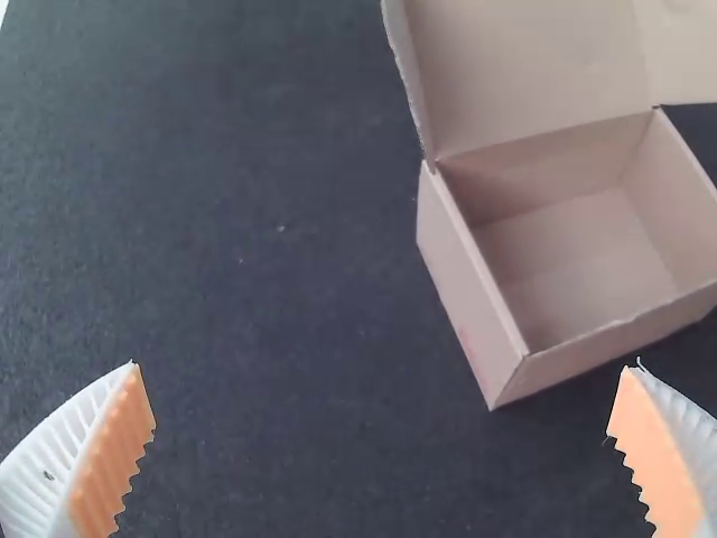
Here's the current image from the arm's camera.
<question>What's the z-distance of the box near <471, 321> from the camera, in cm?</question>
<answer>about 34.8 cm</answer>
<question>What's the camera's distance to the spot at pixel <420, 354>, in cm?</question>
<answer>about 38.1 cm</answer>
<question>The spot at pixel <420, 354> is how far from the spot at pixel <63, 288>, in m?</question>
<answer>about 0.262 m</answer>
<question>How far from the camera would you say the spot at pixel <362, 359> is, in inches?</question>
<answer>about 14.9 in</answer>
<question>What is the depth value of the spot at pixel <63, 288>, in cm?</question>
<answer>about 39.7 cm</answer>
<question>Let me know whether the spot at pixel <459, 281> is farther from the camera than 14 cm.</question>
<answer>yes</answer>
